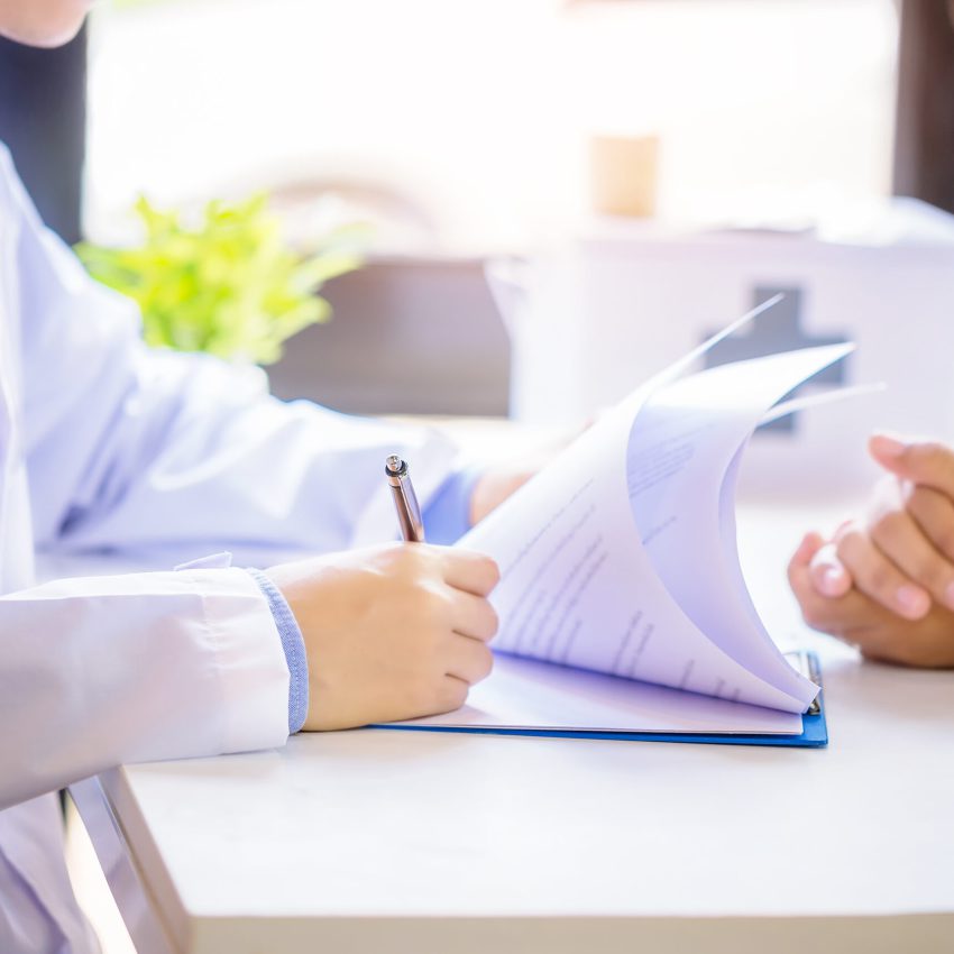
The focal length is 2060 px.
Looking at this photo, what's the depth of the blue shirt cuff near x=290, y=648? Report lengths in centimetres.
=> It's about 108.0 centimetres away.
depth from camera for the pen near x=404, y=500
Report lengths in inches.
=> It's roughly 45.8 inches from the lens.
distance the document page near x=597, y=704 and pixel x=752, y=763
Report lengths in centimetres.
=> Approximately 11.1 centimetres.
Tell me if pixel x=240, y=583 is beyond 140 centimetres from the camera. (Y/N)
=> N
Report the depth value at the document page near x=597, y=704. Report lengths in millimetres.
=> Close to 1127 millimetres.
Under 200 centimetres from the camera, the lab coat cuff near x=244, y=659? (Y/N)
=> Y
